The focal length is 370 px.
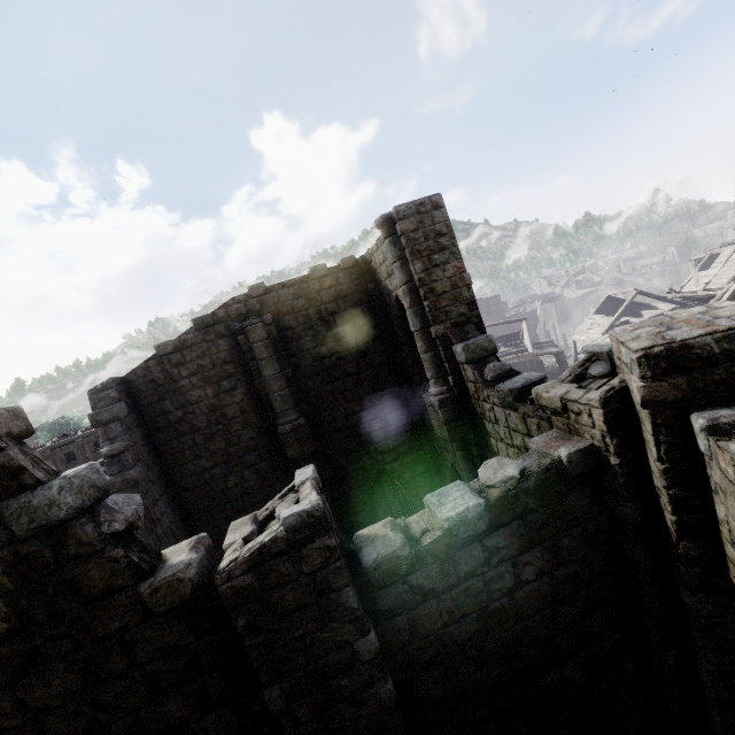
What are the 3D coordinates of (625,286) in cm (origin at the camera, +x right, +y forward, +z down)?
(4959, 7069, -1557)

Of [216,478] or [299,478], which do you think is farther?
[216,478]

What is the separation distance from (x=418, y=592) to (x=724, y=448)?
12.1 ft

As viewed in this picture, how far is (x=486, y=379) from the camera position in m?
8.43

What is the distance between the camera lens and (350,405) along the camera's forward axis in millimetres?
14023

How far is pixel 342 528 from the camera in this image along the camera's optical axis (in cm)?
1385

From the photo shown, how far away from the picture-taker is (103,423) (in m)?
11.1

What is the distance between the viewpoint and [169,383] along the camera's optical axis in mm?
12672

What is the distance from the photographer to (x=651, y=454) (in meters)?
4.36

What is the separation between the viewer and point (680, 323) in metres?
4.31

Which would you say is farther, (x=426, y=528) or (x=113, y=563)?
(x=426, y=528)

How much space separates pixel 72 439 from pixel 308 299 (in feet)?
103

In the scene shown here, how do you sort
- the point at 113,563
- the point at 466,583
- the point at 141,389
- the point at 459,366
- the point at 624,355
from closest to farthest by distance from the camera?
the point at 113,563 < the point at 624,355 < the point at 466,583 < the point at 459,366 < the point at 141,389

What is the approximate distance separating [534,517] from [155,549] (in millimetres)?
4993

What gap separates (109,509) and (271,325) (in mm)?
9380

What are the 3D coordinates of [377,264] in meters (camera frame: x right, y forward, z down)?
(0.33, 12.52, -3.50)

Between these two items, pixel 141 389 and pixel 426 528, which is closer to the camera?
pixel 426 528

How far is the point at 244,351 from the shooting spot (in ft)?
42.2

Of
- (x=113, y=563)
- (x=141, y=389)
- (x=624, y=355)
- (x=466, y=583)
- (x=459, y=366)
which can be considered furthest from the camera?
(x=141, y=389)

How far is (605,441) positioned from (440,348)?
4.87 metres

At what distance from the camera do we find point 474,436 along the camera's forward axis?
9539mm

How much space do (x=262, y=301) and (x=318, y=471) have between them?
21.3ft

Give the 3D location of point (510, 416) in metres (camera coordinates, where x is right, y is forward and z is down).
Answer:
(2.96, 7.61, 1.01)
